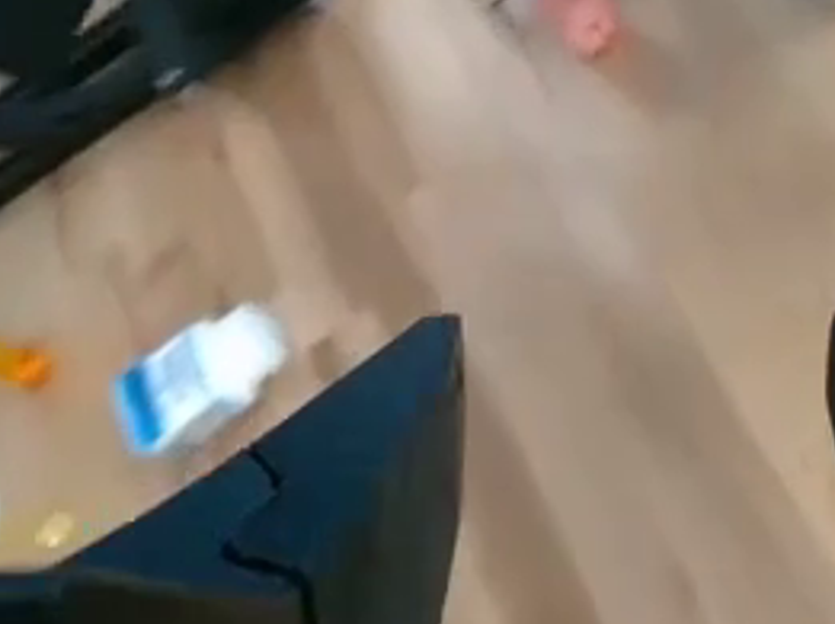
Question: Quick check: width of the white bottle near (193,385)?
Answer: 5.1 centimeters.

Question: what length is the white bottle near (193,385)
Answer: 9.6 centimeters.

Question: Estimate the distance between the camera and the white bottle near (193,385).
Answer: 53.9 centimeters.

